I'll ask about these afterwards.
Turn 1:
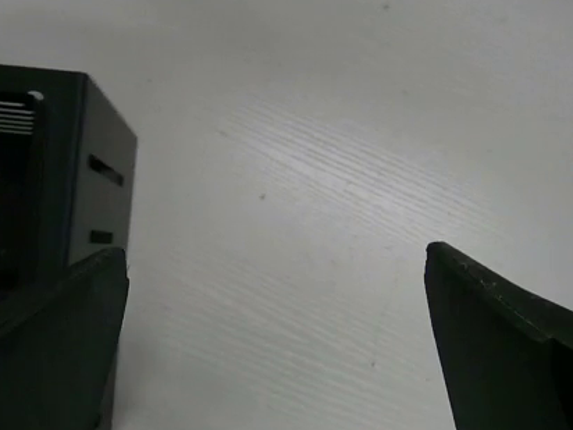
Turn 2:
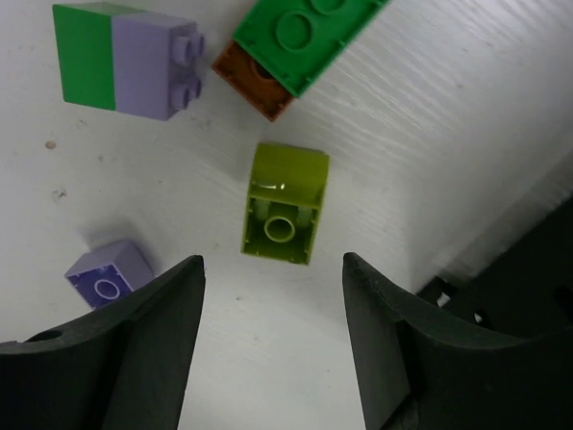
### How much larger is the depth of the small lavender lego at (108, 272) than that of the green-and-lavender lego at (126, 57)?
66 millimetres.

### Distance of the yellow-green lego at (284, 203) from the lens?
156 millimetres.

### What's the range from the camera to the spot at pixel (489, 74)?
146 millimetres.

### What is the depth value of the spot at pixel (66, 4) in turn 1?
337 millimetres.

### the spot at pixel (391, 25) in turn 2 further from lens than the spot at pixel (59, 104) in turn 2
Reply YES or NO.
NO.

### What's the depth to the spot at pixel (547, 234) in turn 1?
361 millimetres.

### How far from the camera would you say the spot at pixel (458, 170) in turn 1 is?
357 millimetres.

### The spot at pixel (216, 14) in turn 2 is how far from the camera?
143 millimetres.

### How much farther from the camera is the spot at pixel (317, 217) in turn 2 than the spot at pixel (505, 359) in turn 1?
66 millimetres.

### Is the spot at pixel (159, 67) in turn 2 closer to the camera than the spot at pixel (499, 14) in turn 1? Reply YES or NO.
YES.

